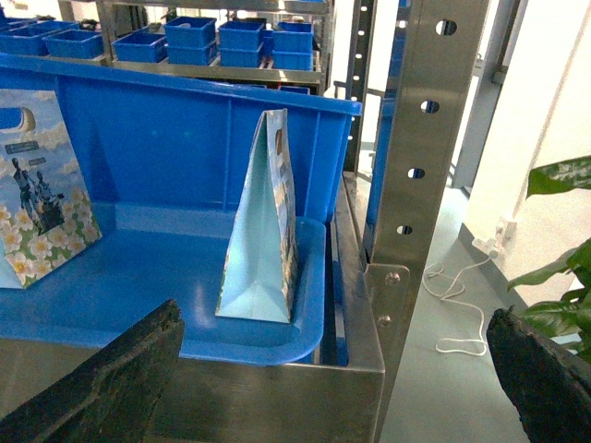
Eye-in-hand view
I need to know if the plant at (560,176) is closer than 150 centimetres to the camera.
Yes

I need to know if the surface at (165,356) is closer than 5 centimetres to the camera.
No

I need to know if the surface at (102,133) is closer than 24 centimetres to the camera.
No

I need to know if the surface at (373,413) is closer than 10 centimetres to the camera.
No

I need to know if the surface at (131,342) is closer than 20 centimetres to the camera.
Yes

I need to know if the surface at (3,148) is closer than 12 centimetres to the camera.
No

